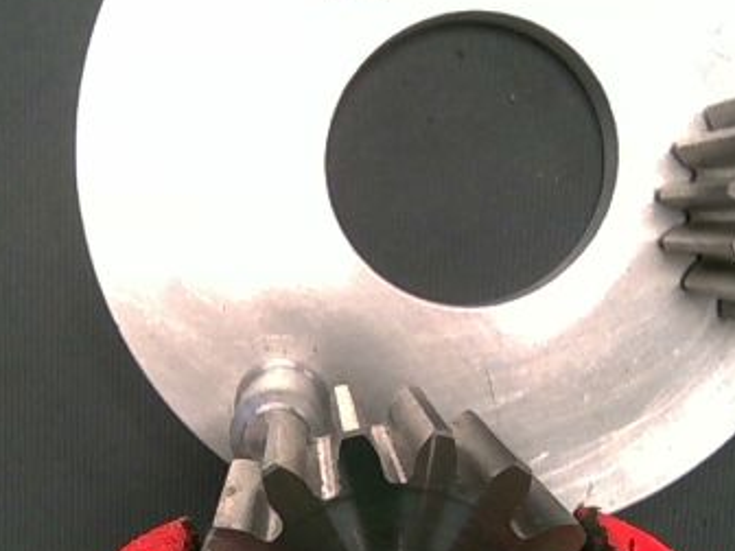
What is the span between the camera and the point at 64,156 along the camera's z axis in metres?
0.15

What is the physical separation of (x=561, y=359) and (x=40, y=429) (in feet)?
0.32

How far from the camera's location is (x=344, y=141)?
15.5 cm

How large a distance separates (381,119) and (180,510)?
8.1cm

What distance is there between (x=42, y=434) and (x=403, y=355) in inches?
2.73

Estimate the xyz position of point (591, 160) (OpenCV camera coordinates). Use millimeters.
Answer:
(40, -21, 159)

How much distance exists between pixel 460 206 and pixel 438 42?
29mm

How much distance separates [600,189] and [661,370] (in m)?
0.04

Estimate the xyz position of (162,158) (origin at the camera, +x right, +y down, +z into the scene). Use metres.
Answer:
(-0.036, -0.020, 0.148)

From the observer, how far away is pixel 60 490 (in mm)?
154

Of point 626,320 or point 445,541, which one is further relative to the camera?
point 626,320

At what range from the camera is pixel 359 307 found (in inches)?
5.93

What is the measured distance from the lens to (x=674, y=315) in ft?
0.51

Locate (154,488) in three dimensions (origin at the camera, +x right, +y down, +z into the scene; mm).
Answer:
(-40, 40, 154)

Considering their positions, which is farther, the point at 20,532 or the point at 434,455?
the point at 20,532

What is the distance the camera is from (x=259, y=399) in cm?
12.6

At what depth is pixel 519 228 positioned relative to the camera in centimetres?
15.9

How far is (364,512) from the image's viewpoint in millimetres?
81

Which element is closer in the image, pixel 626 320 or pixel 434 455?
pixel 434 455

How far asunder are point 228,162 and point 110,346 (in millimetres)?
40

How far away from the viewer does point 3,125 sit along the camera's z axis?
0.15m
